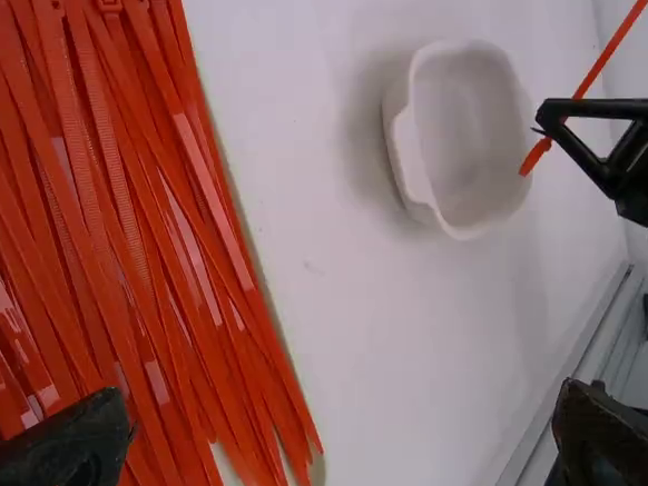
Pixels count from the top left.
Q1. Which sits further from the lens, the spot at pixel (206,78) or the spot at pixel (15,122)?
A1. The spot at pixel (206,78).

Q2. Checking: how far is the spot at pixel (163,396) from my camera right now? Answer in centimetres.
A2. 19.1 cm.

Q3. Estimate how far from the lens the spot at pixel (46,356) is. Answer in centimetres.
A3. 15.9 cm.

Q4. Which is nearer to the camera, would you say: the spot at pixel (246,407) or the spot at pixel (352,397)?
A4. The spot at pixel (246,407).

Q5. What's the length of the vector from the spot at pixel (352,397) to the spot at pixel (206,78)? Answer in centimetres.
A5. 21.1 cm.

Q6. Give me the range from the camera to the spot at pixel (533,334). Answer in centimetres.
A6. 50.1 cm.

